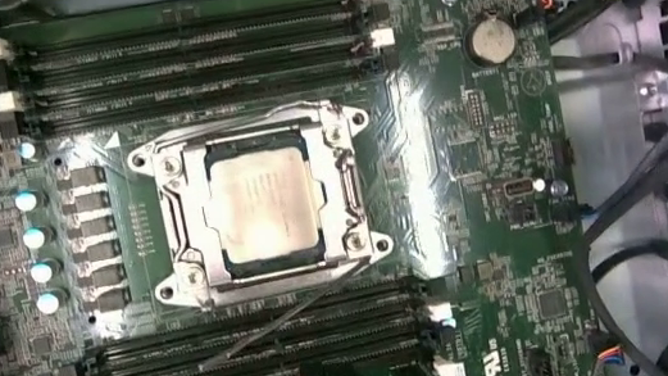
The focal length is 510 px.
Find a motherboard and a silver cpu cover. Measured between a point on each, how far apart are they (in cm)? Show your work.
Motherboard: at (169, 214), depth ≈ 20.7 cm
Silver cpu cover: at (266, 218), depth ≈ 20.8 cm
Gap across the image ≈ 3.9 cm
Depth gap = 20.8 - 20.7 = 0.1 cm
Total distance = √(gap across the image² + depth gap²) = √(3.9² + 0.1²) = 3.9 cm
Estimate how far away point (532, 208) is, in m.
0.229
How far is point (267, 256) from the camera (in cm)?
20.9
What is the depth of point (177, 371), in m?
0.209
